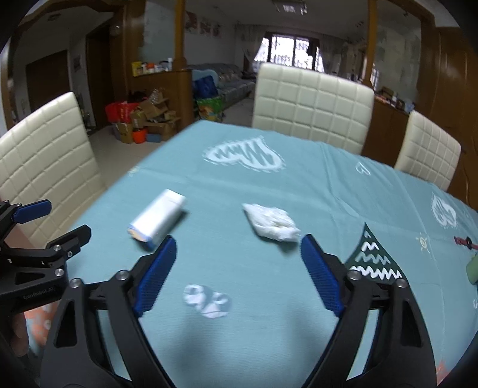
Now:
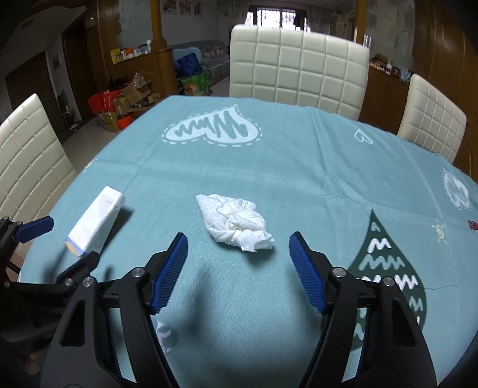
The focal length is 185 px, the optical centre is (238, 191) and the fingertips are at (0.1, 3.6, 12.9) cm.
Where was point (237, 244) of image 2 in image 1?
[276, 236]
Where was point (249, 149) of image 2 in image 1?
[276, 174]
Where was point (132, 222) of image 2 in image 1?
[188, 220]
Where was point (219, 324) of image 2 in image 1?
[262, 292]
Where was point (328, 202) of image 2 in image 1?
[333, 216]
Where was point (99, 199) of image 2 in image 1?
[162, 198]
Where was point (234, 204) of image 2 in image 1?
[271, 211]
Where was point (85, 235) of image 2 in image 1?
[149, 226]
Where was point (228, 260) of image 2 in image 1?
[266, 248]
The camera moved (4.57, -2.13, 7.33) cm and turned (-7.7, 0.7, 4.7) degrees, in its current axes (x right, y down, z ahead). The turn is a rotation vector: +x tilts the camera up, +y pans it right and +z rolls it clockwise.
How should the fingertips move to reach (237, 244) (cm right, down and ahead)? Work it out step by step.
In image 1: (276, 236)
Lens distortion: small
Corrected for the turn = (276, 236) rotated by (7.7, -0.7, -4.7) degrees = (275, 207)
Disparity in x = 275 - 237 = 38 px
Pixels from centre = 275 - 238 = 37 px
Depth = (focal length * move right - pixels from centre * move ahead) / disparity = (185 * 4.57 - 37 * 7.33) / 38 = (845.45 - 271.21) / 38 = 574.24 / 38 = 15.1 cm
Right of the camera ~ -0.1 cm
Down from the camera ~ 4.5 cm
From the fingertips = (right, down, depth) - fingertips = (-0.1, 4.5, 15.1) - (0.1, 3.6, 12.9) = (-0.2, 0.9, 2.2) cm
Would closing now pinch that exact spot? no
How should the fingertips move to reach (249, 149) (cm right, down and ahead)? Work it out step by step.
In image 1: (276, 174)
Lens distortion: small
Corrected for the turn = (276, 174) rotated by (7.7, -0.7, -4.7) degrees = (272, 145)
Disparity in x = 272 - 249 = 23 px
Pixels from centre = 272 - 238 = 34 px
Depth = (focal length * move right - pixels from centre * move ahead) / disparity = (185 * 4.57 - 34 * 7.33) / 23 = (845.45 - 249.22) / 23 = 596.23 / 23 = 25.9 cm
Right of the camera ~ 1.5 cm
Down from the camera ~ -6.1 cm
From the fingertips = (right, down, depth) - fingertips = (1.5, -6.1, 25.9) - (0.1, 3.6, 12.9) = (1.4, -9.7, 13.0) cm
Would closing now pinch that exact spot? no
